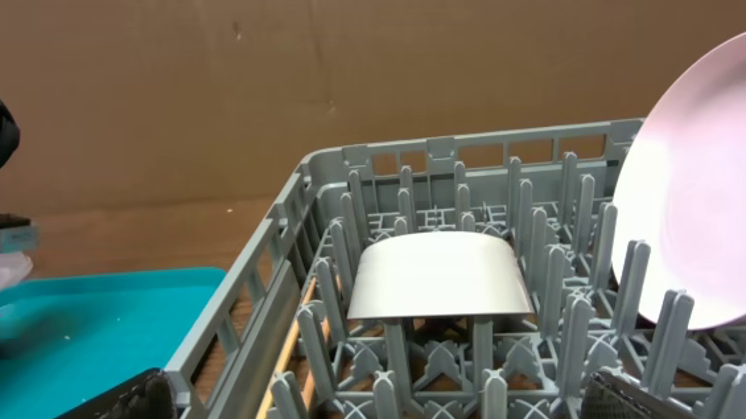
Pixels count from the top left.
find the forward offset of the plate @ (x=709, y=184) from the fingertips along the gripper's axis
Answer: 211 millimeters
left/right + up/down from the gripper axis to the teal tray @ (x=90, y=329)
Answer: left 283 millimeters and down 186 millimeters
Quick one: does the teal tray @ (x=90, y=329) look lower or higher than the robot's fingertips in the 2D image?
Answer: higher
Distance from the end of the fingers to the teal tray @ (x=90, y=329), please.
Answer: 433 millimeters
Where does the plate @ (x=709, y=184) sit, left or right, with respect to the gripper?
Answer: right
